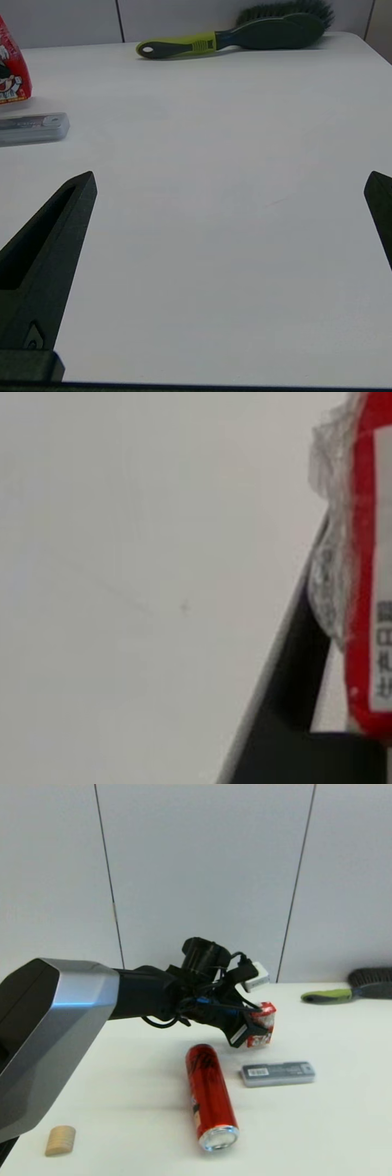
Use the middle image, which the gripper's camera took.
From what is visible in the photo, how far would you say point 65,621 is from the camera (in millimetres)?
189

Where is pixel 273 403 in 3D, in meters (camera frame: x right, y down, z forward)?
(0.018, -0.044, 0.182)

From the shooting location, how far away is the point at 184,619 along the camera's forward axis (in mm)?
179

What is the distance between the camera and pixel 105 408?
0.647ft

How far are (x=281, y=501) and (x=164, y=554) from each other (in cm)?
2.9

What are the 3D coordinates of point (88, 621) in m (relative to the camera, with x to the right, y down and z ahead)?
(-0.023, 0.007, 0.187)

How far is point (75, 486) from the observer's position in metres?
0.196

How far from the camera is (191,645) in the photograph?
6.97 inches

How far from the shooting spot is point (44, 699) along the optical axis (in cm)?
18.6

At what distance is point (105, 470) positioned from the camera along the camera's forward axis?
19.4 cm

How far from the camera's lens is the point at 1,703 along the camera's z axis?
19.0 cm

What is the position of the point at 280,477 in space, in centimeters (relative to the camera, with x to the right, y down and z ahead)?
(1.9, -2.5, 17.7)

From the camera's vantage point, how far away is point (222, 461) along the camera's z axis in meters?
0.183
